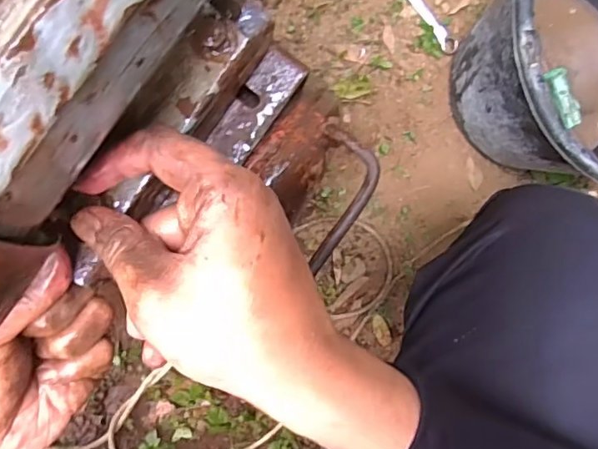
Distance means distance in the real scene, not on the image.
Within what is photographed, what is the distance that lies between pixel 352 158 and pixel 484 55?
0.608ft

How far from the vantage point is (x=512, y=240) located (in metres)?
0.35

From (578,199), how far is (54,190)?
0.33 m

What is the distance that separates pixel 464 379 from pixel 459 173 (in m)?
0.36

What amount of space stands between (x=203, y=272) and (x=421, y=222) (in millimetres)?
484

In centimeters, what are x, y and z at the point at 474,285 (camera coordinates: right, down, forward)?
(12.0, 4.2, 35.9)

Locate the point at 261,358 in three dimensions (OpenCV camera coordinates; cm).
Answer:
(-1.5, 5.5, 21.5)

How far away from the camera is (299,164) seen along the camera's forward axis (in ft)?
1.12

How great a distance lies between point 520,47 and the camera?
1.410 ft

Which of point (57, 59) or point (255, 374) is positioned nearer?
point (57, 59)

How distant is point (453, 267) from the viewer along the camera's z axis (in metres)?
0.38

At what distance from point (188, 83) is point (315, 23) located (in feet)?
1.33

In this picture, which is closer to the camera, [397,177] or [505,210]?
[505,210]

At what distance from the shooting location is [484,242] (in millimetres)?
366

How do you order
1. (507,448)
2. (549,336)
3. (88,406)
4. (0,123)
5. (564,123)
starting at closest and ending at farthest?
(0,123), (507,448), (549,336), (564,123), (88,406)

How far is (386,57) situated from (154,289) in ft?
1.65

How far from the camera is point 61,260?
254 mm

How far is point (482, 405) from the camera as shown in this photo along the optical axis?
335 mm

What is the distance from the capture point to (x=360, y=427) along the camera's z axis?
0.727 ft

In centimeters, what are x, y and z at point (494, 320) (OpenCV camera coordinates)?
(13.0, 6.4, 34.6)

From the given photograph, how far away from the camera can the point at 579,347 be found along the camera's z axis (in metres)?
0.33

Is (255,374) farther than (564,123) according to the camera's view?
No

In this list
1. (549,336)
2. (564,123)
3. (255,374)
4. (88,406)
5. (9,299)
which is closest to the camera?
(9,299)
